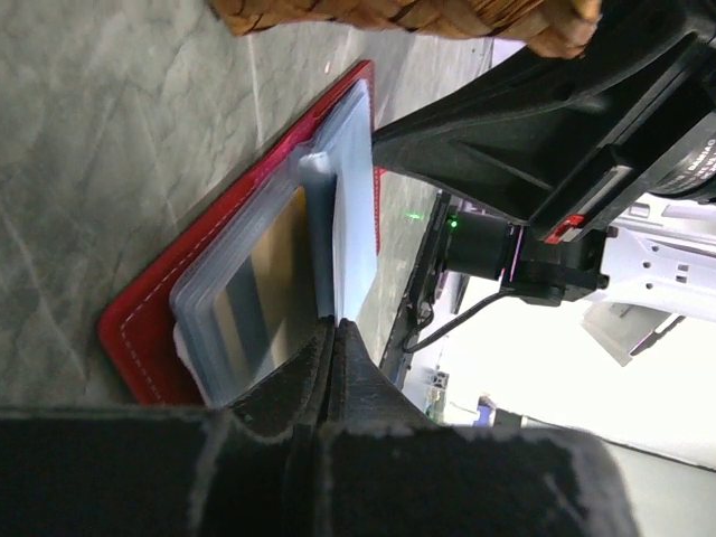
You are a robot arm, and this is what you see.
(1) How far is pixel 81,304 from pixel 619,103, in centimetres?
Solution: 18.3 centimetres
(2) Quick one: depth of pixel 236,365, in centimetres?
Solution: 13.0 centimetres
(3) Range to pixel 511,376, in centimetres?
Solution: 236.6 centimetres
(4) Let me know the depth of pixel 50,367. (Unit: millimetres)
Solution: 87 millimetres
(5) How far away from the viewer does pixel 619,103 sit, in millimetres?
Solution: 175 millimetres
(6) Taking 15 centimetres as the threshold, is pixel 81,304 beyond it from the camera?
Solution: no
